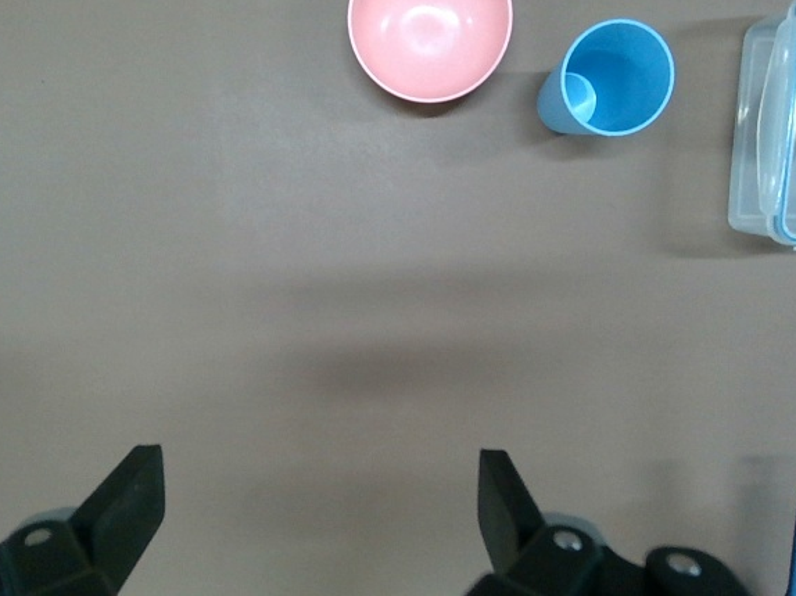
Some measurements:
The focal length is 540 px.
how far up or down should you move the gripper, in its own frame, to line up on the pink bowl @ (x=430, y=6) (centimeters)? up by 25.3 centimeters
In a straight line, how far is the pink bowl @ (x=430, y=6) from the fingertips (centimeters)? 43.2 centimeters
